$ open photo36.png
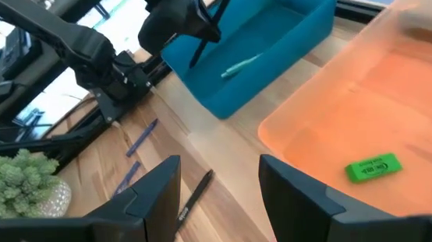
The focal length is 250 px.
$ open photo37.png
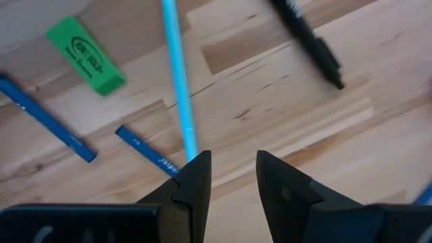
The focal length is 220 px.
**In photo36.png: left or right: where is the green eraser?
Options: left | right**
right

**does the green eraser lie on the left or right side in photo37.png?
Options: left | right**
left

